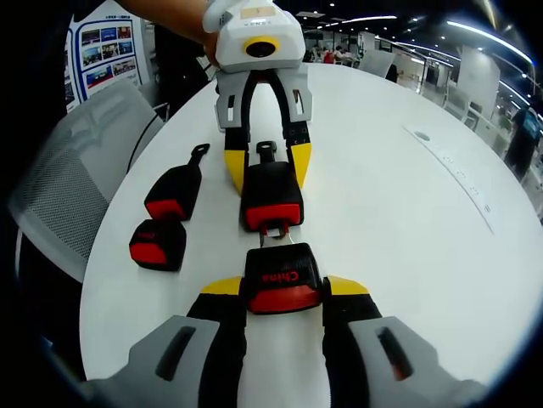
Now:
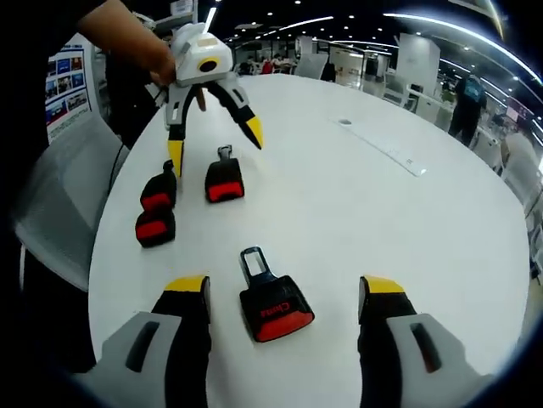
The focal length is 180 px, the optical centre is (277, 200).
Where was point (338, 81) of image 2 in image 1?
[400, 84]
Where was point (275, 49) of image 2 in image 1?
[337, 41]
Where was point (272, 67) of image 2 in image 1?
[334, 59]
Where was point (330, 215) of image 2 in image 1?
[403, 285]
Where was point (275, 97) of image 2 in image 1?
[340, 88]
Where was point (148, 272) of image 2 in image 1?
[141, 303]
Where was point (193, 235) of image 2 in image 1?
[205, 275]
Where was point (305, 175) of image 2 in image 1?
[380, 208]
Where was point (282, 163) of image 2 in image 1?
[352, 181]
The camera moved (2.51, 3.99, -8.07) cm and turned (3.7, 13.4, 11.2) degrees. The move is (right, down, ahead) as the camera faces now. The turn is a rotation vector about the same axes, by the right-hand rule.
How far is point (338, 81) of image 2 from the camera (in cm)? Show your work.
Same point in image 1: (400, 84)
Lens distortion: too large to triangulate
Estimated depth ≈ 430.4 cm
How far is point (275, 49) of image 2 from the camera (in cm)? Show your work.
Same point in image 1: (337, 41)
Lens distortion: too large to triangulate
Estimated depth ≈ 425.7 cm
